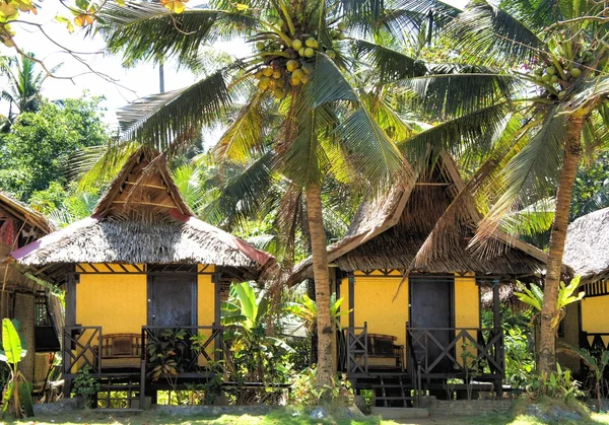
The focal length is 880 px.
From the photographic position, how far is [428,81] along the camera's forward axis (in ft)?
43.2

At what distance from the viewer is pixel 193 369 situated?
48.0 feet

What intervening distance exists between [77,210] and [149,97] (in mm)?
9182

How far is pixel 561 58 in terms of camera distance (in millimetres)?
11500

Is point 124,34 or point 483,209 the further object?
point 483,209

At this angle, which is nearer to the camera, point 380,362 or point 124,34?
point 124,34

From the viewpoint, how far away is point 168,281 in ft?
50.6

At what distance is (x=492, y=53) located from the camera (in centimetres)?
1340

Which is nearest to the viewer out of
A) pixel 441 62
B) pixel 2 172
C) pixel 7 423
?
pixel 7 423

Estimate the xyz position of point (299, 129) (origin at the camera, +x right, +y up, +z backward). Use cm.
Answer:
(-6, 117, -1243)

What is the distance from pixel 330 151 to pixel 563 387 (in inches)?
193

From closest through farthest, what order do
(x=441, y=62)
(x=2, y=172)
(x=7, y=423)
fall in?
1. (x=7, y=423)
2. (x=441, y=62)
3. (x=2, y=172)

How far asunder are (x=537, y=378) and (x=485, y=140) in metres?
3.70

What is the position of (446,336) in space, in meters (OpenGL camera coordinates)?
(2.53, -2.22, -15.77)

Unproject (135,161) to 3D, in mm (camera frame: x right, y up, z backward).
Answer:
(-2829, 850, -14750)

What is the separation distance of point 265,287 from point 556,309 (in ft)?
18.1

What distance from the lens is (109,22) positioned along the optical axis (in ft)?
39.1

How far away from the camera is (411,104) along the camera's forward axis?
46.1ft

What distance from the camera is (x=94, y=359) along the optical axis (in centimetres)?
1484

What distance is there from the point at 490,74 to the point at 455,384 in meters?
5.08

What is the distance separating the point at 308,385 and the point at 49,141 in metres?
17.7

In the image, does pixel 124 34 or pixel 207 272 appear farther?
pixel 207 272

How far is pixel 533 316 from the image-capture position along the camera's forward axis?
16.4 meters
